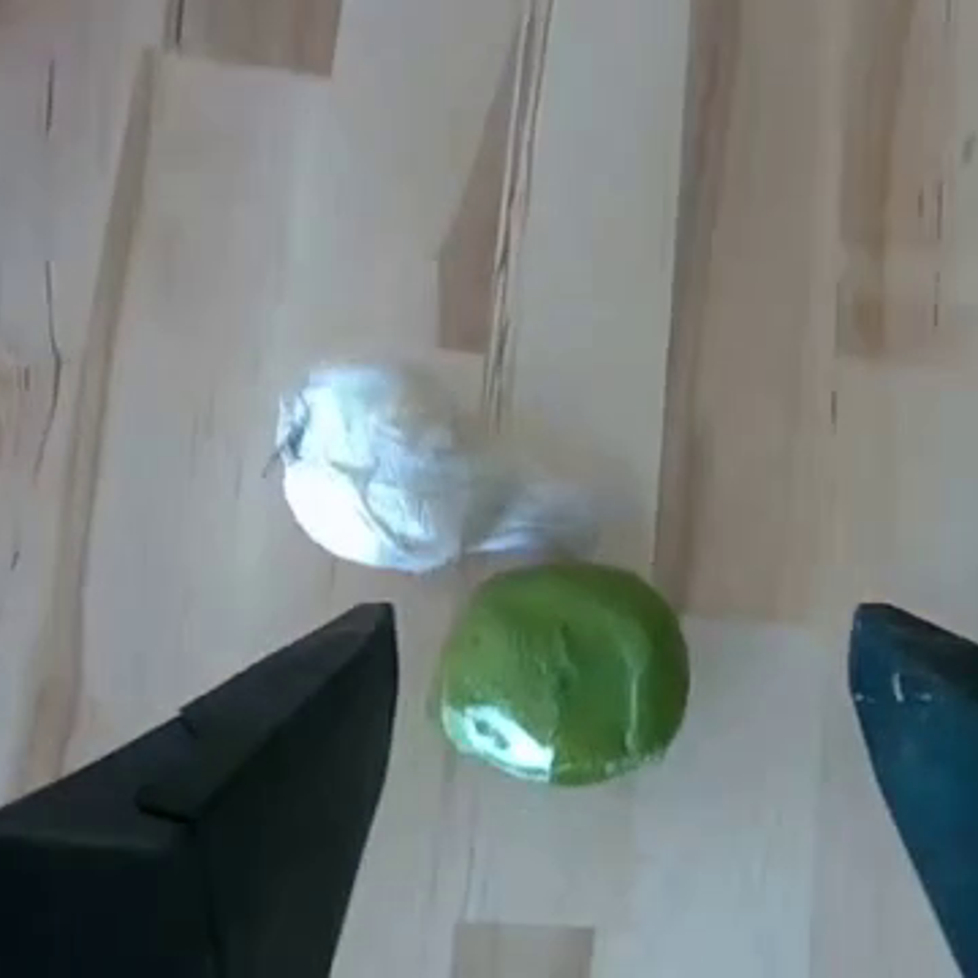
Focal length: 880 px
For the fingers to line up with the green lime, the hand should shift 0.3 inches left.
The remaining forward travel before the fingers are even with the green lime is 1.7 inches.
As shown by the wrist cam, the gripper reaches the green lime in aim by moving down.
